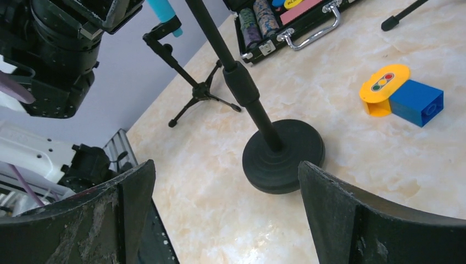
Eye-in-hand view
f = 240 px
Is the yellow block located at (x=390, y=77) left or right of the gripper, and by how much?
7.8 inches to the right or so.

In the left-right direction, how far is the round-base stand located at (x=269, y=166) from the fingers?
Maybe 2.0 inches to the right.

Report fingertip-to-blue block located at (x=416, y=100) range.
I estimate 9.4 inches.

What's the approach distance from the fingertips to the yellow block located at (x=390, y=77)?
6.2 inches along the approach axis.

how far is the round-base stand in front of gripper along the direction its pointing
Around 3.2 inches forward.

